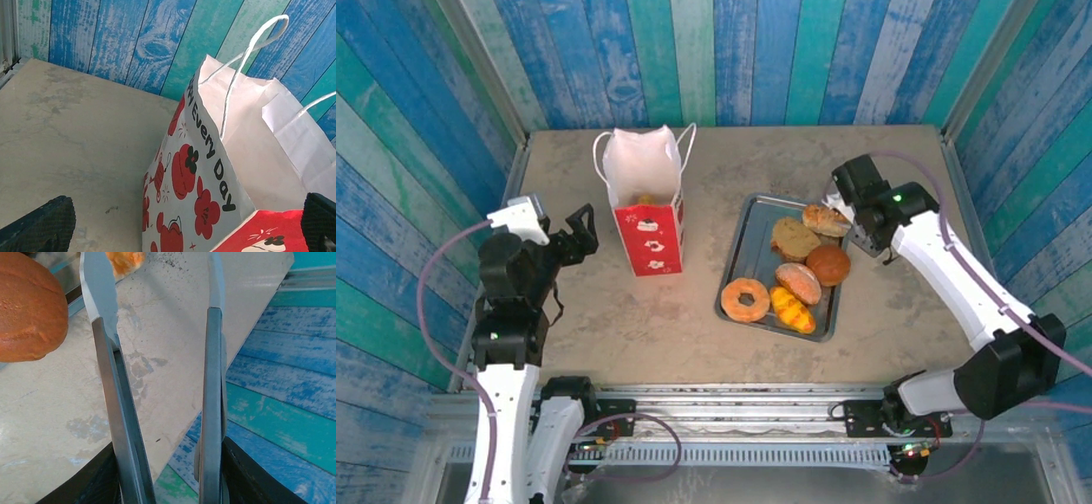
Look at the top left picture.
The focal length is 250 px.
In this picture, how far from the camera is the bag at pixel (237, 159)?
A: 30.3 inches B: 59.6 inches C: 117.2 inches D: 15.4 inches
D
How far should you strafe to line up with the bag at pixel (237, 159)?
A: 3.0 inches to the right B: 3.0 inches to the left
A
